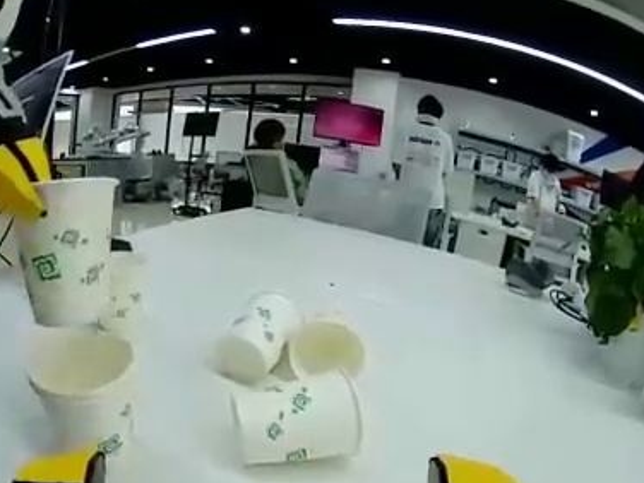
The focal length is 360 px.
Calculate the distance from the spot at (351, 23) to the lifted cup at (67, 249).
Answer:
3.93 m
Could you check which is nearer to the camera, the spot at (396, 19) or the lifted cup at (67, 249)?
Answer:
the lifted cup at (67, 249)
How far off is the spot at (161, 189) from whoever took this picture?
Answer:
4.80 m
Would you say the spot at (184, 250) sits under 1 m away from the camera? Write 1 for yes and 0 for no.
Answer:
1
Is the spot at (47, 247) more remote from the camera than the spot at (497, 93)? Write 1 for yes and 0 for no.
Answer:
0
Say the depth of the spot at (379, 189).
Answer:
1.26 m
